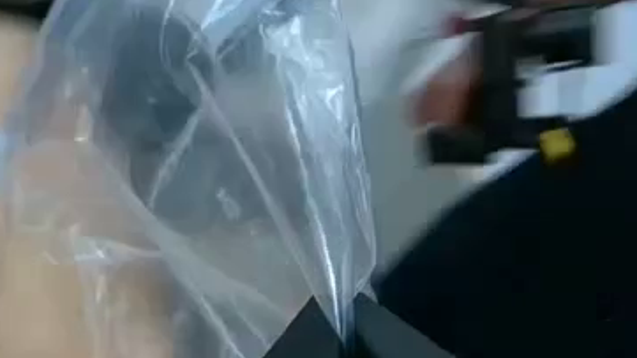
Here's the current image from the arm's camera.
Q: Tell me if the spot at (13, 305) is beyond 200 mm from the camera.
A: yes
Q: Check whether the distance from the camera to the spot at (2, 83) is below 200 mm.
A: no
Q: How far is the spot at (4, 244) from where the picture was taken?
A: about 439 mm
